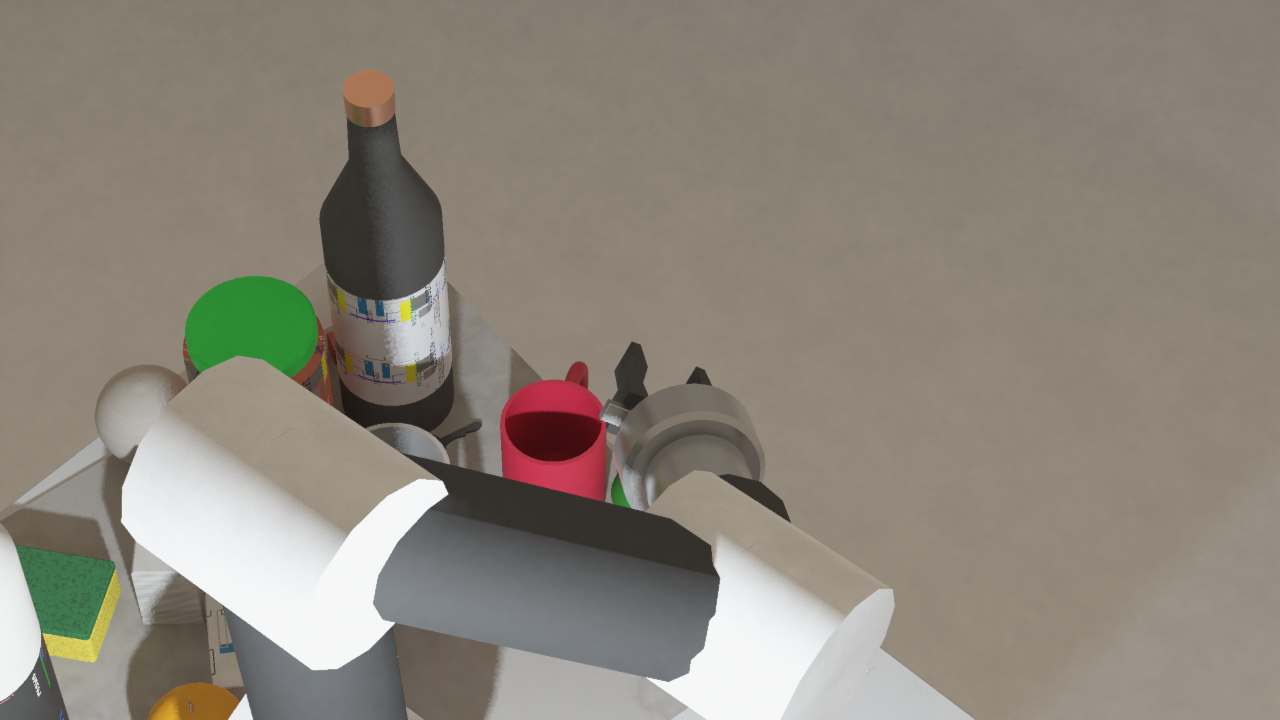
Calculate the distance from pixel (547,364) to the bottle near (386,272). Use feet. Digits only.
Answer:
4
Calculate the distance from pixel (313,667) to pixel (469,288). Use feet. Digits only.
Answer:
5
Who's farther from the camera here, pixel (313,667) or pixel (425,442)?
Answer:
pixel (425,442)
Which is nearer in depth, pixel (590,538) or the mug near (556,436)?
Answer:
pixel (590,538)
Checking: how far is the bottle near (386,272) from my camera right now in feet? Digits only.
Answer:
5
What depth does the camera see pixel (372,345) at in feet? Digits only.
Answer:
6
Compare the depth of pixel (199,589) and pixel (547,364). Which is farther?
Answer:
pixel (547,364)
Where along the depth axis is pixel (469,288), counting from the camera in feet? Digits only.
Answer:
9
